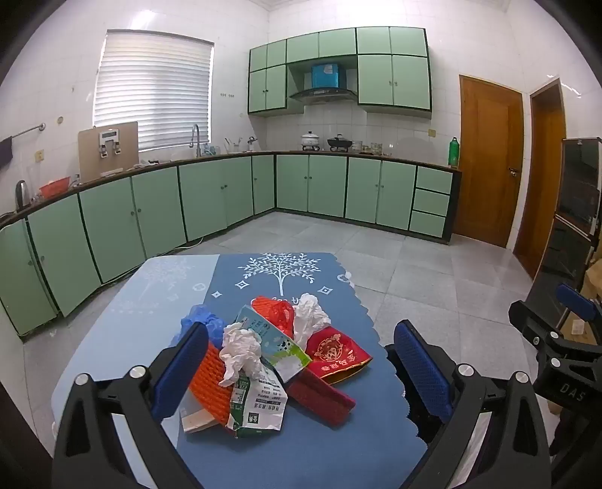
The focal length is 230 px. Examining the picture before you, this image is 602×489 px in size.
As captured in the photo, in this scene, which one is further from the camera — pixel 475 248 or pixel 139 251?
pixel 475 248

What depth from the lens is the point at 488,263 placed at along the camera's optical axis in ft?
5.470

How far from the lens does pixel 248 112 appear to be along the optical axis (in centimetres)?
265.8

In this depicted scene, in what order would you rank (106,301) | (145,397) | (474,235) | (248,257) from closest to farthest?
(145,397), (248,257), (106,301), (474,235)

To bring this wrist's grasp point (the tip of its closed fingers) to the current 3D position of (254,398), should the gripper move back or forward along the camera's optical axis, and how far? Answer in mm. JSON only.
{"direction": "forward", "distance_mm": 97}

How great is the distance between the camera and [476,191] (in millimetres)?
2038

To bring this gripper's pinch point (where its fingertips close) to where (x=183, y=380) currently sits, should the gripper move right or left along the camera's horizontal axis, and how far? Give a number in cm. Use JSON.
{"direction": "left", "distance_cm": 4.9}

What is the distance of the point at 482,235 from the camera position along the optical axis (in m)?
2.171

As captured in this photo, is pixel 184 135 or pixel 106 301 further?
pixel 184 135

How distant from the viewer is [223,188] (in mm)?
2085

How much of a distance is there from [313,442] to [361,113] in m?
3.030

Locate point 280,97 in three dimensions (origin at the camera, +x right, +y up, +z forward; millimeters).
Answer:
(-266, 1978, 2372)

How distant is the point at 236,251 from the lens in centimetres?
186.2

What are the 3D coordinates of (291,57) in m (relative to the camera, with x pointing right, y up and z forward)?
(-0.129, 2.441, 2.052)

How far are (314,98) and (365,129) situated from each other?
0.733m

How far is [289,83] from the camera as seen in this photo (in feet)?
7.587

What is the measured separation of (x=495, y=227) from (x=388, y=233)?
147.6cm

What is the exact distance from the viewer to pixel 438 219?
1991 millimetres

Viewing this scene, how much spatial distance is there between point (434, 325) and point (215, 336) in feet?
3.845

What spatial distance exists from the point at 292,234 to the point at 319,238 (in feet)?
0.865

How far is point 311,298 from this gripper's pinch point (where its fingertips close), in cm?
22.4

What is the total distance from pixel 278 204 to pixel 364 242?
52.00 inches

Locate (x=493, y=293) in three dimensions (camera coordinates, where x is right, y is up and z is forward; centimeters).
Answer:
(142.5, -28.2, 125.3)

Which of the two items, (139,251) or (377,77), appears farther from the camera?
(377,77)

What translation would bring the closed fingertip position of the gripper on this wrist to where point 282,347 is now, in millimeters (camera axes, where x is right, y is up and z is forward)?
(-25, -88, 164)

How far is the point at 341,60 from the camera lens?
1.924 metres

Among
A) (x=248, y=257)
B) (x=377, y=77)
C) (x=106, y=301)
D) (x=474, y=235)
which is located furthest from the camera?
(x=474, y=235)
